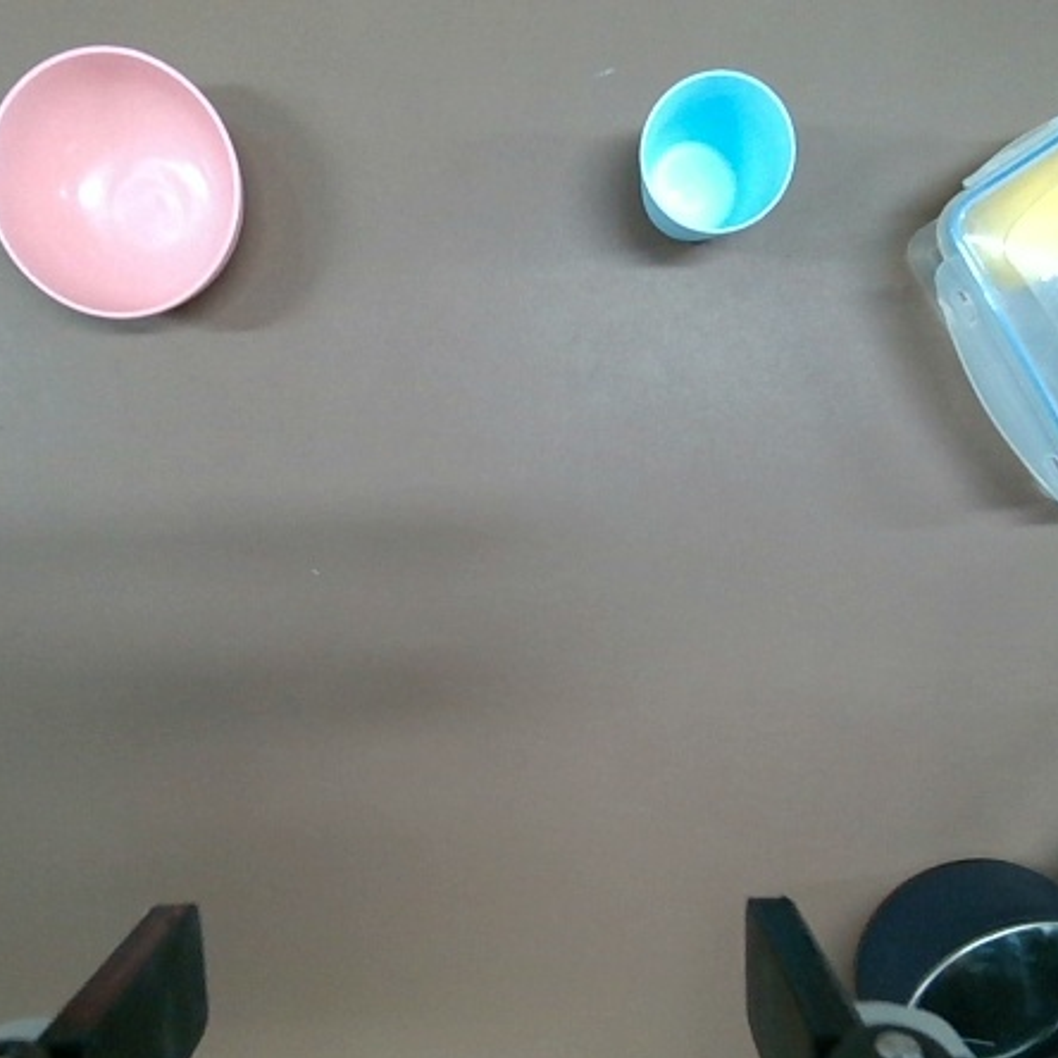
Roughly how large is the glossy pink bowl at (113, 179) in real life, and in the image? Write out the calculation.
Actual size: about 13.4 cm
Opposite edges: (24, 272), (201, 95)
Apparent size = sqrt((201 - 24)^2 + (272 - 95)^2) = 250 px
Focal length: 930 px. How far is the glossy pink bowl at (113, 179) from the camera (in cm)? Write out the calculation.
Distance = focal length * actual size / apparent size = 930 * 13.4 / 250 = 49.8 cm
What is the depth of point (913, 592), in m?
0.570
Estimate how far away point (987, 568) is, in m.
0.567
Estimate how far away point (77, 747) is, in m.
0.589
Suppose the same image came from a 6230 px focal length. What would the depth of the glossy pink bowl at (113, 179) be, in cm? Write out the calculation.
Distance = focal length * actual size / apparent size = 6230 * 13.4 / 250 = 333.9 cm
